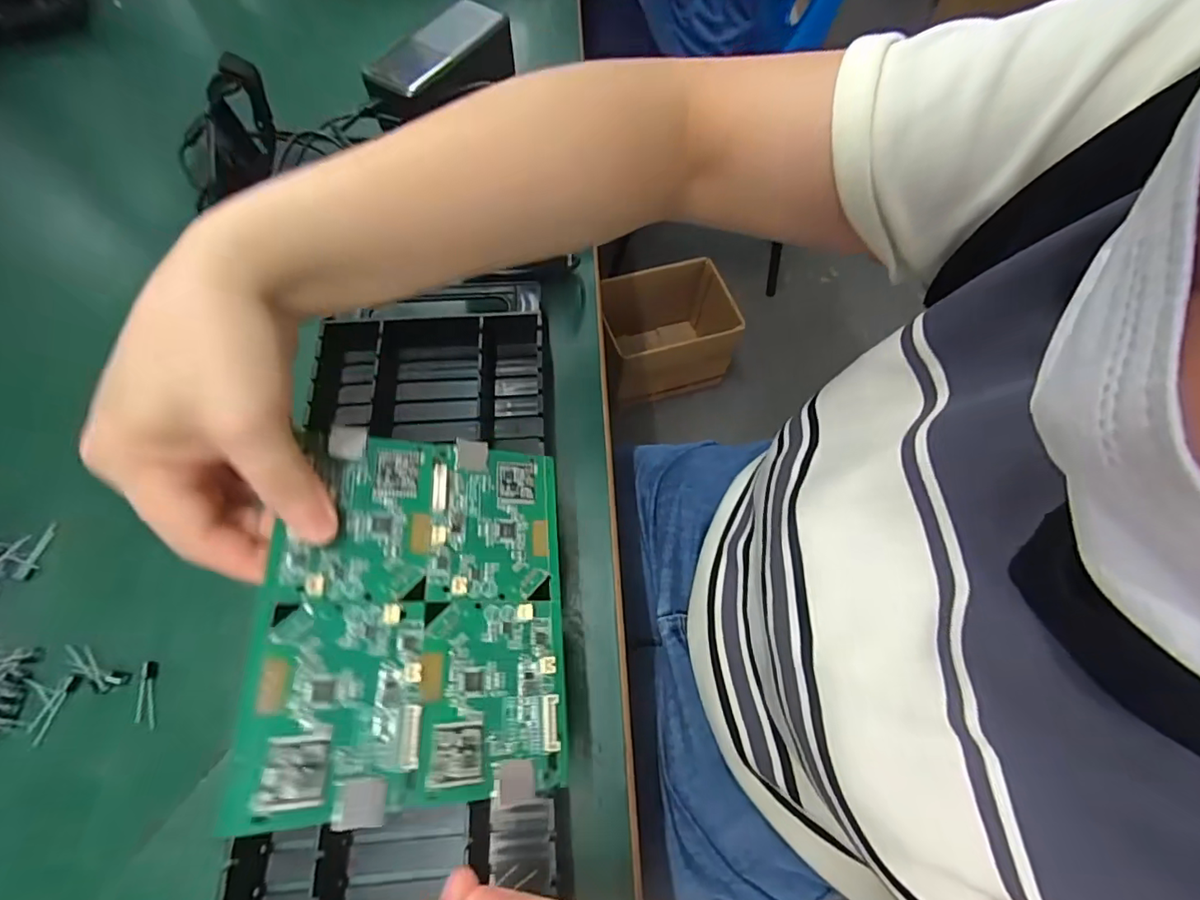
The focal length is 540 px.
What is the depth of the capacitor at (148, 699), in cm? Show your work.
Opposite edges: (152, 660), (149, 729)
True size ≈ 3.4 cm
Size in the image = sqrt((152 - 149)^2 + (729 - 660)^2) = 69 px
Distance from the camera = focal length * true size / size in the image = 540 * 3.4 / 69 = 26.6 cm
